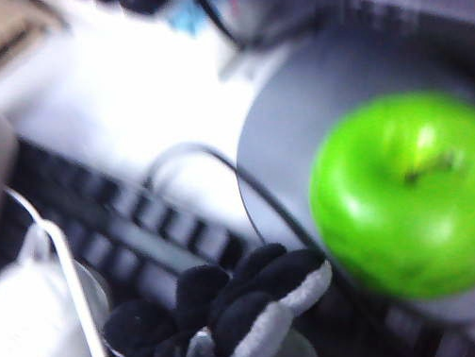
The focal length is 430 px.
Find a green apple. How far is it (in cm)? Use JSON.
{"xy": [416, 178], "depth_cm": 14.8}
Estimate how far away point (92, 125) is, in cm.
33.1
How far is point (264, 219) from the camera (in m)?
0.24
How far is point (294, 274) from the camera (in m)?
0.12
